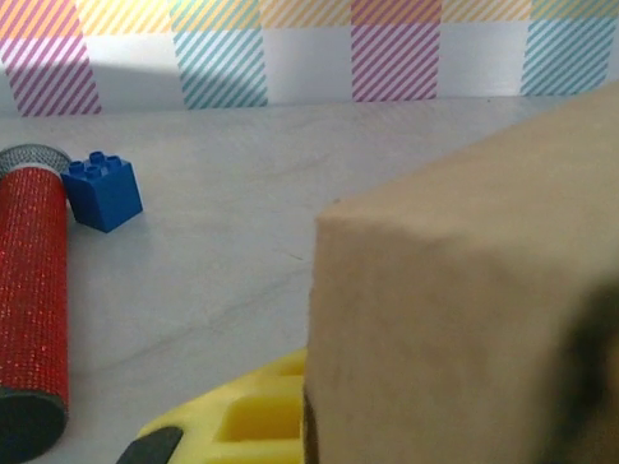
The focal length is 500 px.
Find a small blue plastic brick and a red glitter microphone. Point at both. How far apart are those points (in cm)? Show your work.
Small blue plastic brick: at (102, 186), depth ≈ 31.5 cm
Red glitter microphone: at (10, 394), depth ≈ 17.6 cm
Gap in the image plane ≈ 8.0 cm
Depth gap = 31.5 − 17.6 = 13.9 cm
Straight-line distance = √(gap in the image plane² + depth gap²) = √(8.0² + 13.9²) = 16.0 cm
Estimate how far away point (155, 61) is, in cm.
50.2
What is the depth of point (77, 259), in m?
0.304
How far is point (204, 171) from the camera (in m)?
0.399
